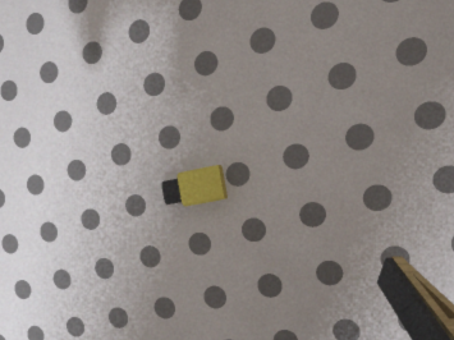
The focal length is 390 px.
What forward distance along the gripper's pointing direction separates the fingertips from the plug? Roughly 7.7 cm.
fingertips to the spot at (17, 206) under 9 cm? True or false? False.
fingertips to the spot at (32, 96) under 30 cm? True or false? True.
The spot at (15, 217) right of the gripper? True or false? False.
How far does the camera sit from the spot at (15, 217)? Roughly 22.0 cm.
